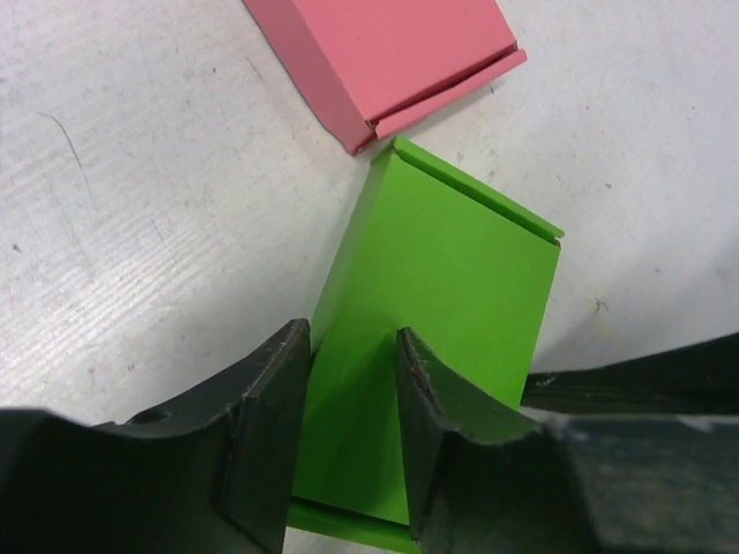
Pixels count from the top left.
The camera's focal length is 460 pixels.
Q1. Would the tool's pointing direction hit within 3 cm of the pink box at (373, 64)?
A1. No

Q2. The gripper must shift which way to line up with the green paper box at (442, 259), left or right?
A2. right

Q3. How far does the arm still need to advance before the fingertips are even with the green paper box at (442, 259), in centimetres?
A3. 3

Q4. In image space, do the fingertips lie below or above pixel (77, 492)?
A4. Above

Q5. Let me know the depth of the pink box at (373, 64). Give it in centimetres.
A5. 16

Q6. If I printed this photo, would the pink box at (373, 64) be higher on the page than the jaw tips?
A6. Yes

